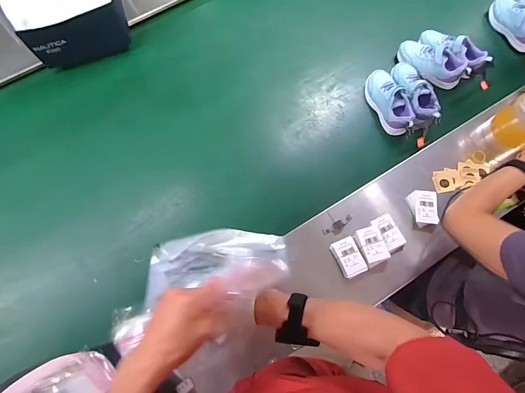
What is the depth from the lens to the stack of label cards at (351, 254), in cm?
72.3
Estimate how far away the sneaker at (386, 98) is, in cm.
86.7
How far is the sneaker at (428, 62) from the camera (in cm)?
89.2
